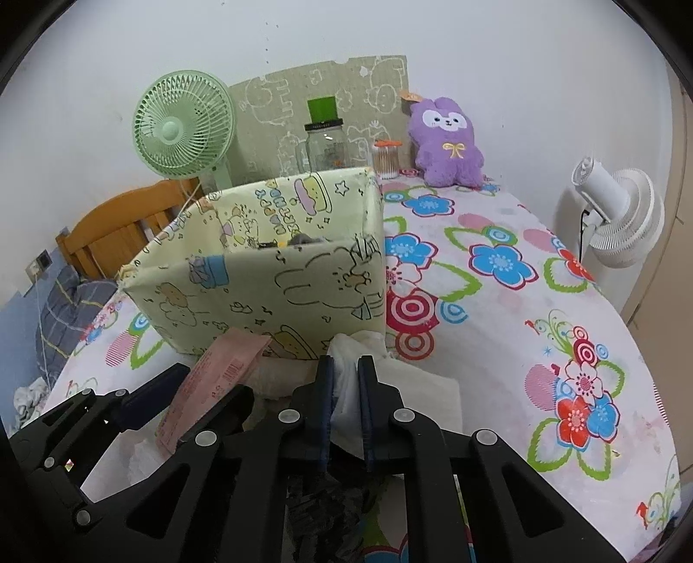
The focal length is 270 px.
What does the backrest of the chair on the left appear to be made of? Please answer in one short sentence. The backrest appears to be made of wood.
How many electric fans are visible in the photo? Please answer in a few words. Two fans.
From where this photo was taken, how far away is the spot at [391, 467]? The distance between the lens and the spot at [391, 467] is 6.4 cm.
what's the gap in depth from the box near [260, 286] to the green lid near [322, 110] Depth-wise, the green lid near [322, 110] exceeds the box near [260, 286] by 24.1 cm.
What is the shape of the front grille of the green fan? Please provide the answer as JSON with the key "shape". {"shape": "round"}
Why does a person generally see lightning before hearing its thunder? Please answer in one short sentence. Light travels through air much faster than sound does.
